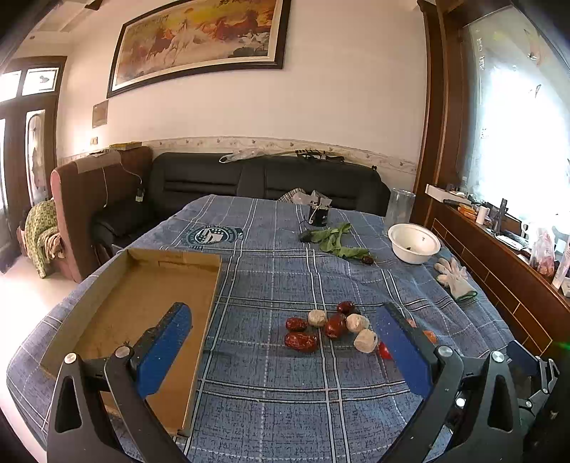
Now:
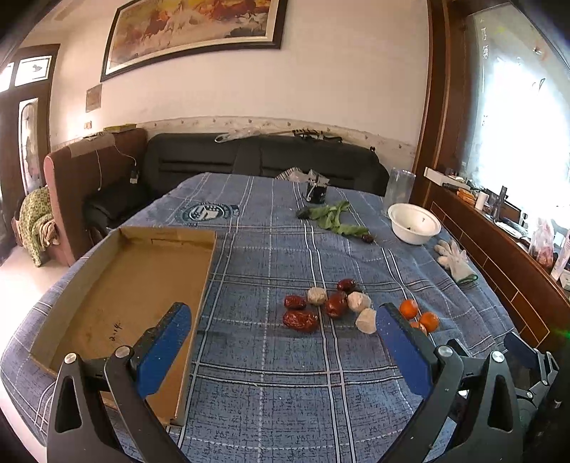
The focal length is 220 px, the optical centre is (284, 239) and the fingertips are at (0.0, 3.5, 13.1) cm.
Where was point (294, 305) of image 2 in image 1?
[295, 327]
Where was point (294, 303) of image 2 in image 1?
[295, 325]
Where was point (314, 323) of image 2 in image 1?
[314, 343]
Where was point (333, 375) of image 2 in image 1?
[331, 392]
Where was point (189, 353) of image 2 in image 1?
[196, 371]
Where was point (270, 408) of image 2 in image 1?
[271, 422]
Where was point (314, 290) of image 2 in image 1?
[315, 312]
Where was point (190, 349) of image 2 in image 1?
[197, 367]
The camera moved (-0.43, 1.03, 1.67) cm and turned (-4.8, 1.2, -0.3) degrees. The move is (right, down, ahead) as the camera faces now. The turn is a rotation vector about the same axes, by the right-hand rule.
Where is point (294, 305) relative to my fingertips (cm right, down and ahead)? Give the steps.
In image 1: (295, 327)
Lens distortion: small
With the camera's turn undone = (295, 327) rotated by (4.8, -1.2, 0.3) degrees = (290, 306)
Shift in x = 290 - 294 = -4 px, too small to triangulate
Estimated depth ~ 27.8 cm
Right of the camera ~ 1.3 cm
Down from the camera ~ 8.6 cm
From the fingertips = (right, down, depth) - fingertips = (1.3, 8.6, 27.8) - (0.0, 3.5, 13.1) = (1.3, 5.1, 14.7) cm
Between the fingers? no
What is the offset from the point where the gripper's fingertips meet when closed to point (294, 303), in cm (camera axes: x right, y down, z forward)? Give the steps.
In image 1: (295, 325)
Lens distortion: small
With the camera's turn undone = (295, 325) rotated by (4.8, -1.2, 0.3) degrees = (290, 304)
Shift in x = 290 - 294 = -4 px, too small to triangulate
Estimated depth ~ 27.9 cm
Right of the camera ~ 1.3 cm
Down from the camera ~ 8.4 cm
From the fingertips = (right, down, depth) - fingertips = (1.3, 8.4, 27.9) - (0.0, 3.5, 13.1) = (1.3, 4.9, 14.8) cm
Between the fingers? no
